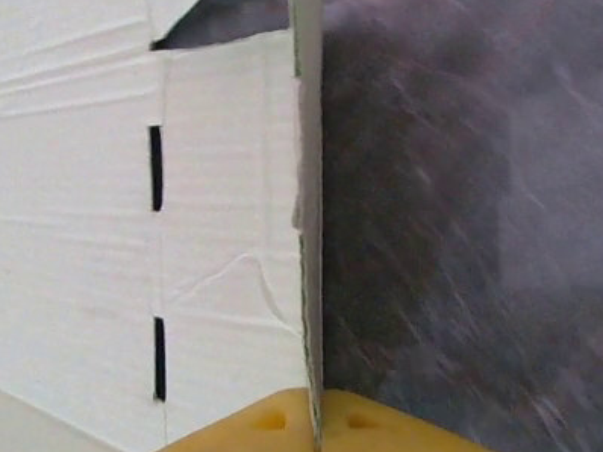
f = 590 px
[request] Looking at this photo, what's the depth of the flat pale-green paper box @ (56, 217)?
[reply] The depth is 17.0 cm.
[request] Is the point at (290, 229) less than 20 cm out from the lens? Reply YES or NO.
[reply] YES
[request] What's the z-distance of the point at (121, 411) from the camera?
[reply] That's 15.7 cm.
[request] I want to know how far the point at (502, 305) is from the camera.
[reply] It's roughly 9.5 cm from the lens.
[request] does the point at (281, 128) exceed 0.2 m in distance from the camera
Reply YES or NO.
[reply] NO
